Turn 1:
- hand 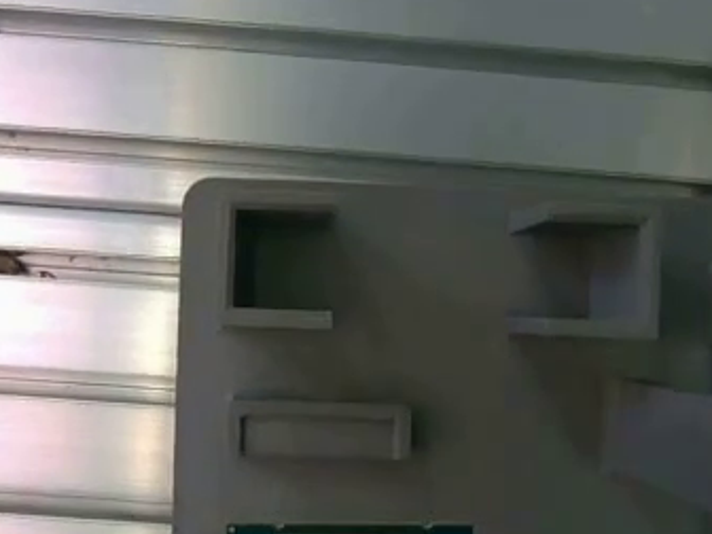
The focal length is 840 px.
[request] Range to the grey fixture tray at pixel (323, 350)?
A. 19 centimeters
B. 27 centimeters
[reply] B
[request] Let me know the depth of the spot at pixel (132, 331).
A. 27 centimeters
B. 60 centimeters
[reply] A
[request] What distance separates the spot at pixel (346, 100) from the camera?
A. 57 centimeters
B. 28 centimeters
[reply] B
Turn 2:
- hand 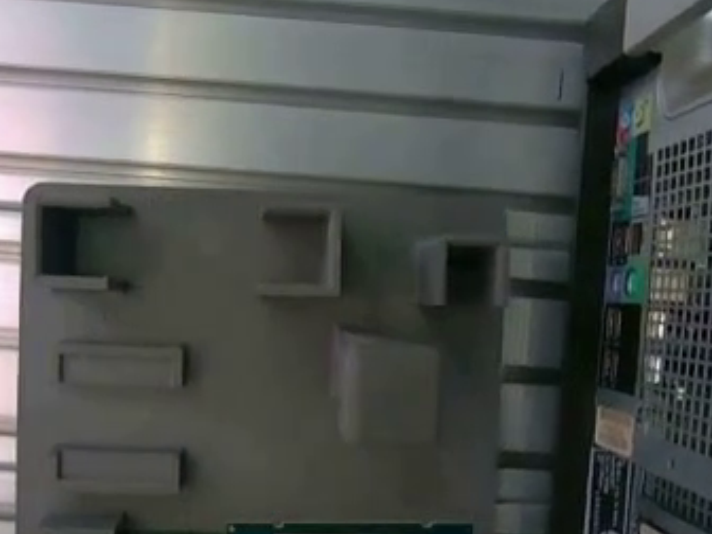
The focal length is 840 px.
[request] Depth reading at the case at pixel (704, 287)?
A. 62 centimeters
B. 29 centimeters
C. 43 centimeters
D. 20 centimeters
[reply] B
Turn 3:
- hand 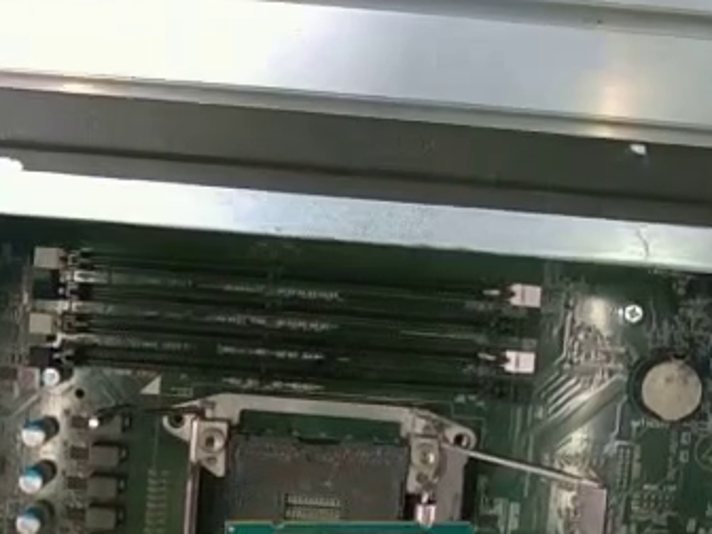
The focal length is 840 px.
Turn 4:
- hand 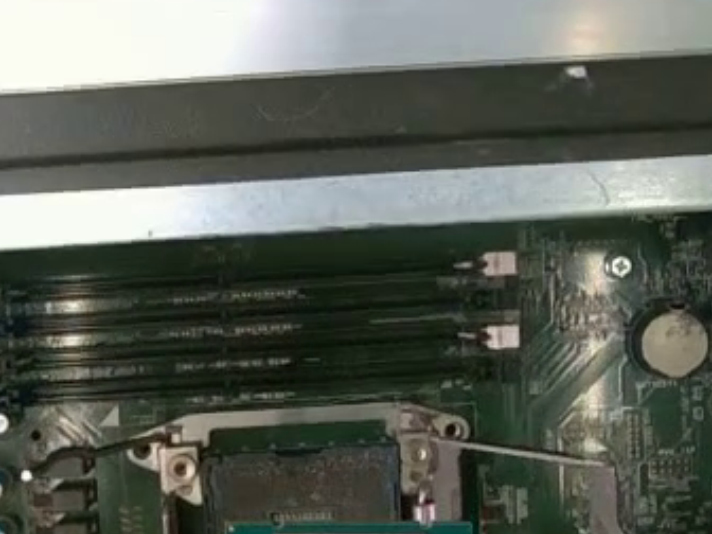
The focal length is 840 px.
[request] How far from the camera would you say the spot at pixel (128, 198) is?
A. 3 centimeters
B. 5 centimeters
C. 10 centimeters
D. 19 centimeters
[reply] C
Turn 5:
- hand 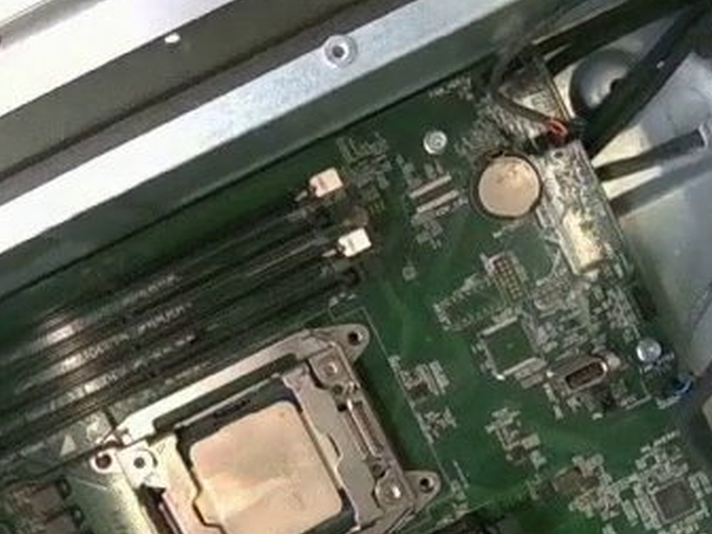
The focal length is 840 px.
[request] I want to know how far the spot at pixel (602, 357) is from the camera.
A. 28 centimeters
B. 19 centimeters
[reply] A
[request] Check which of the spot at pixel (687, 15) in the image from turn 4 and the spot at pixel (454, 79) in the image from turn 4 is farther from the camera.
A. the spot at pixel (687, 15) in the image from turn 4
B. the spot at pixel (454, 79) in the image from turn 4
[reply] A
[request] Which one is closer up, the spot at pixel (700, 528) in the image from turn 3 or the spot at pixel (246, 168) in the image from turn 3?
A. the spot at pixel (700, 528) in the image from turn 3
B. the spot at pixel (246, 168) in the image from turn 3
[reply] B
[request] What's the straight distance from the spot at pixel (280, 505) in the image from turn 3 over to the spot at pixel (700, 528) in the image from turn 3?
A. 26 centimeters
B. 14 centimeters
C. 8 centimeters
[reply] B
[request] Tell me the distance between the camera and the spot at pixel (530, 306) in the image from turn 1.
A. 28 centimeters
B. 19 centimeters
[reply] A
